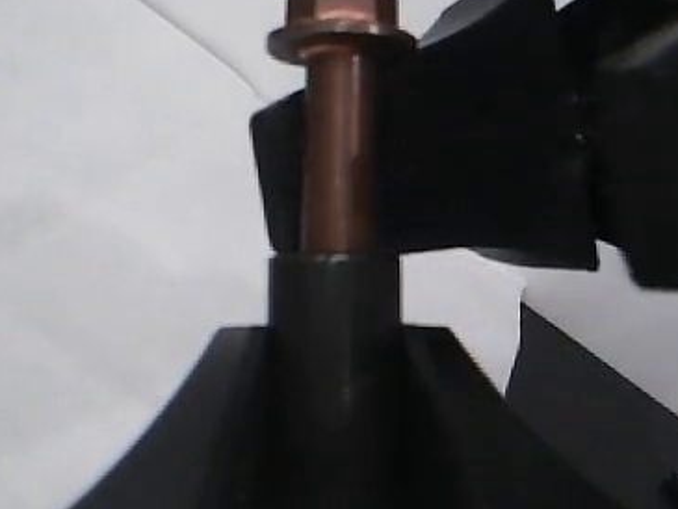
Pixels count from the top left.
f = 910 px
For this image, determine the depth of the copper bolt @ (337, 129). 4.6 inches.
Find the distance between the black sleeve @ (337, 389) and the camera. 4.2 inches.
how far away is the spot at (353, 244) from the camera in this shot 4.5 inches.
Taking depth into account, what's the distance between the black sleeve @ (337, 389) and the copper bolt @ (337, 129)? 1.3 inches.
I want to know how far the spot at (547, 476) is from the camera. 3.3 inches.
